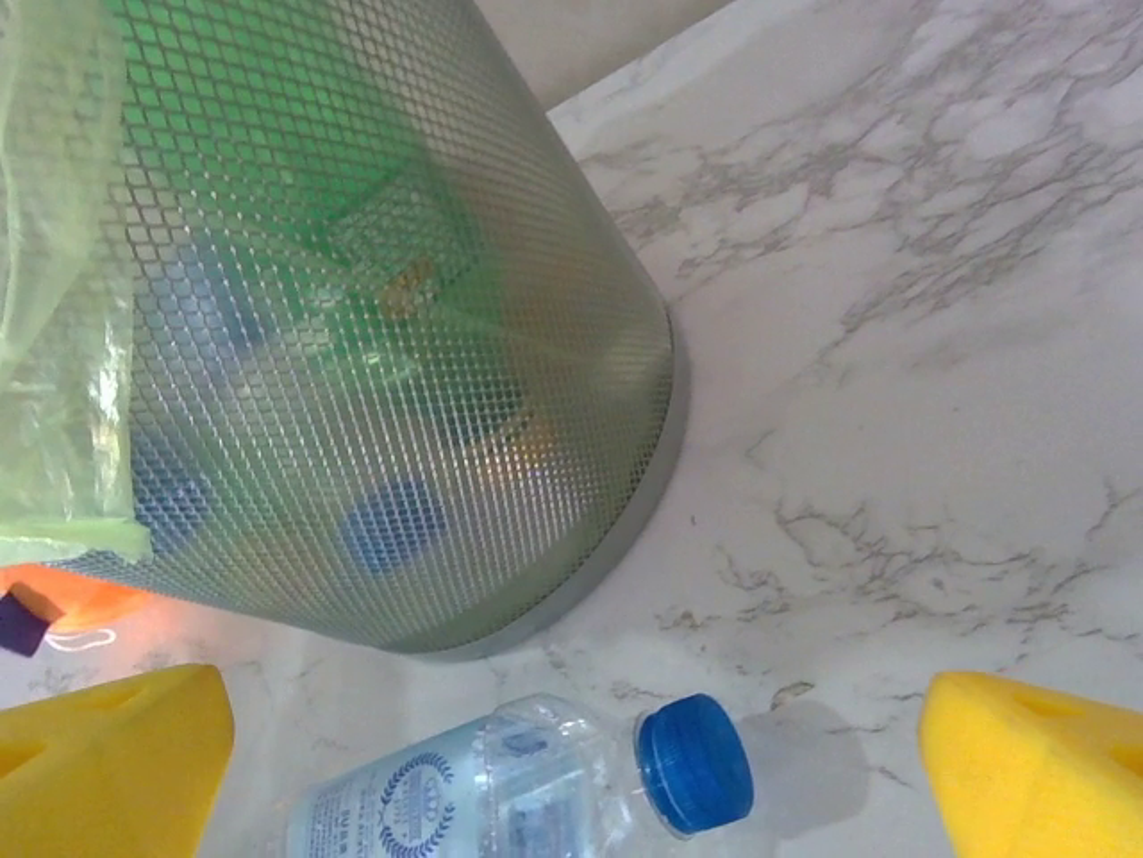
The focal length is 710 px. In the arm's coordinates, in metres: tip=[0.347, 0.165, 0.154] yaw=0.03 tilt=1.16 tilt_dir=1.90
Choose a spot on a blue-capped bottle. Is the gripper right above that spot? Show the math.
Blue-capped bottle: at (542, 778)
Going straight down, the gripper lands at: (865, 829)
Offset right in the image ≈ -0.071 m
Offset up in the image ≈ 0.011 m
Image right, in the arm's axes = (cos(yaw), sin(yaw)) = (cos(0.03), sin(0.03)) = (1.000, 0.030)
Image up, in the arm's axes = (-sin(yaw), cos(yaw)) = (-0.030, 1.000)
Move = offset right * image right + offset up * image up = -0.071 * (1.000, 0.030) + 0.011 * (-0.030, 1.000) = (-0.071, 0.009) m
Goal = tip + move = (0.347, 0.165) + (-0.071, 0.009) = (0.276, 0.174) m
Length of the move = sqrt((-0.071)^2 + 0.009^2) = 0.072 m
Lined up (within 0.02 m)? 0.072 >= 0.02, so no
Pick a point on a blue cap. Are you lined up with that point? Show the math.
Blue cap: at (688, 746)
Going straight down, the gripper lands at: (865, 829)
Offset right in the image ≈ -0.029 m
Offset up in the image ≈ 0.016 m
Image right, in the arm's axes = (cos(yaw), sin(yaw)) = (cos(0.03), sin(0.03)) = (1.000, 0.030)
Image up, in the arm's axes = (-sin(yaw), cos(yaw)) = (-0.030, 1.000)
Move = offset right * image right + offset up * image up = -0.029 * (1.000, 0.030) + 0.016 * (-0.030, 1.000) = (-0.029, 0.015) m
Goal = tip + move = (0.347, 0.165) + (-0.029, 0.015) = (0.318, 0.180) m
Length of the move = sqrt((-0.029)^2 + 0.015^2) = 0.033 m
Lined up (within 0.02 m)? 0.033 >= 0.02, so no
